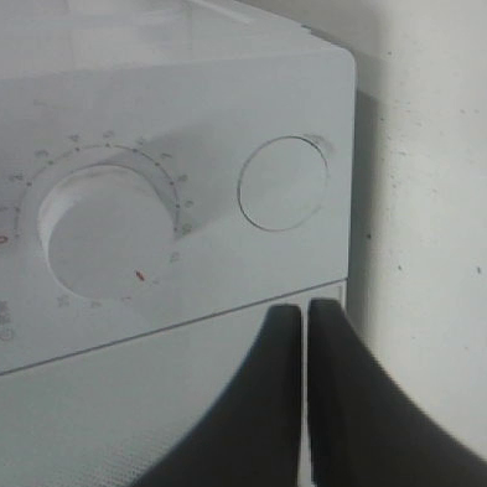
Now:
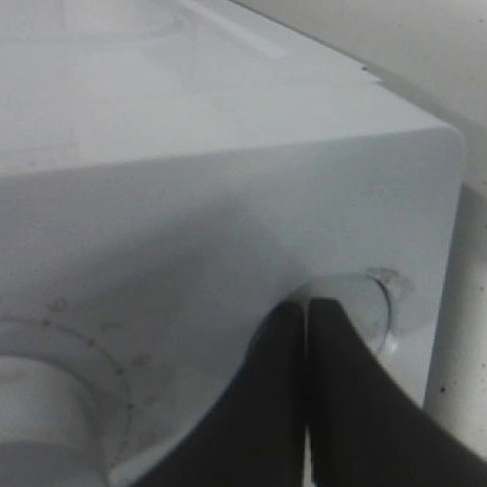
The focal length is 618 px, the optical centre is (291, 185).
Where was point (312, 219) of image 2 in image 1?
[270, 102]
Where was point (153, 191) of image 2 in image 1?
[185, 81]
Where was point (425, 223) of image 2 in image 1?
[337, 108]
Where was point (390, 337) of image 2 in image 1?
[323, 179]
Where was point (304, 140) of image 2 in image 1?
[263, 58]
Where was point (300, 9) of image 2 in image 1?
out of view
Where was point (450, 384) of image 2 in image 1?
[371, 228]
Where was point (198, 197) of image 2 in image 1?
[208, 86]
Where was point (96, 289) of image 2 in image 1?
[158, 133]
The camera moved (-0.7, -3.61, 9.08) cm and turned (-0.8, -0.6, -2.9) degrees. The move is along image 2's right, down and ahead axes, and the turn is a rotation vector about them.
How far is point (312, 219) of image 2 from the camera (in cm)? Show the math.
Same point in image 1: (270, 102)
Lens distortion: small
With the camera's turn undone = (270, 102) rotated by (0.8, 0.6, 2.9) degrees = (281, 92)
Parallax in y = 92 - 219 = -127 px
Pixels from centre = 92 - 185 = -93 px
Depth = (focal length * move down - pixels from centre * move ahead) / parallax = (618 * (-3.61) - (-93) * 9.08) / (-127) = (-2230.98 - (-844.44)) / (-127) = -1386.54 / (-127) = 10.9 cm
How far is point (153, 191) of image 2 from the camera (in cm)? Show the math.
Same point in image 1: (185, 81)
Lens distortion: small
With the camera's turn undone = (185, 81) rotated by (0.8, 0.6, 2.9) degrees = (197, 67)
Parallax in y = 67 - 191 = -124 px
Pixels from centre = 67 - 185 = -118 px
Depth = (focal length * move down - pixels from centre * move ahead) / parallax = (618 * (-3.61) - (-118) * 9.08) / (-124) = (-2230.98 - (-1071.44)) / (-124) = -1159.54 / (-124) = 9.4 cm
